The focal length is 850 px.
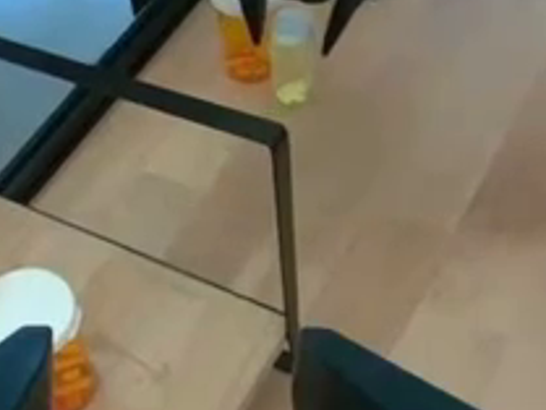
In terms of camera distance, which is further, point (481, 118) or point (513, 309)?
point (481, 118)

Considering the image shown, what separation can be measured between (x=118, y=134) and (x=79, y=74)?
22.9cm

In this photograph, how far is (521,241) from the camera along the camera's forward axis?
50.3 cm

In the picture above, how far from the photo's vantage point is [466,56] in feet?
1.975

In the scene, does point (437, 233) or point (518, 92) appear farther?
point (518, 92)

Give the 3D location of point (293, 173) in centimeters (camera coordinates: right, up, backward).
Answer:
(1.0, 1.9, -54.0)

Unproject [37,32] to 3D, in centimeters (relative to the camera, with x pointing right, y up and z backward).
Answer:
(-57.0, 42.0, -199.6)

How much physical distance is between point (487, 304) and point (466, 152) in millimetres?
109

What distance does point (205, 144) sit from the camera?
1.836ft

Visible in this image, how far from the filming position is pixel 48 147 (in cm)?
53.7

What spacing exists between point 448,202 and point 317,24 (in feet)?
0.452

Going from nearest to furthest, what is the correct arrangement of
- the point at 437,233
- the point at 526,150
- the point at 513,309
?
the point at 513,309 < the point at 437,233 < the point at 526,150

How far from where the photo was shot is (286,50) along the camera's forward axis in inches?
21.65

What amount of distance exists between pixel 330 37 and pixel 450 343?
190mm

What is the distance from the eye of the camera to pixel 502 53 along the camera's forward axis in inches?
23.70

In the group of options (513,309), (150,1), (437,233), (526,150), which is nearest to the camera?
(513,309)

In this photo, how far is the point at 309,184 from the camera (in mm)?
535

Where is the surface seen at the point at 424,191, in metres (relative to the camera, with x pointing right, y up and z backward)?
(0.085, 0.007, -0.528)

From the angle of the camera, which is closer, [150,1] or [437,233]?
[437,233]

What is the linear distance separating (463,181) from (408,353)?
12.4 cm

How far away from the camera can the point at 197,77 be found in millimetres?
601

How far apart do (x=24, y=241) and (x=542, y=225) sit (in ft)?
0.946

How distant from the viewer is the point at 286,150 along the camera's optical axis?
0.315m
